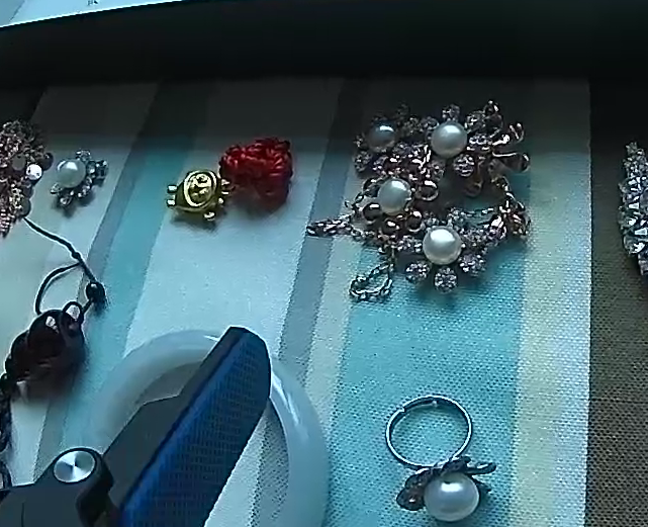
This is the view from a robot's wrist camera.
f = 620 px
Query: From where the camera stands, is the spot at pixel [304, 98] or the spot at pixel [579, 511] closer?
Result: the spot at pixel [579, 511]
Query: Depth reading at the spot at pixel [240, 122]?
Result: 195 mm
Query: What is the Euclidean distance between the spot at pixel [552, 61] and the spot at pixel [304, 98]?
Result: 78 mm
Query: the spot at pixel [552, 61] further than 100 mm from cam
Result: yes
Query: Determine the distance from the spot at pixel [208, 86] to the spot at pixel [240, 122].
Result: 25 mm
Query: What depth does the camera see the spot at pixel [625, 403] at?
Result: 122 mm
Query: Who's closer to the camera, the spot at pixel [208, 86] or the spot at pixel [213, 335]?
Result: the spot at pixel [213, 335]
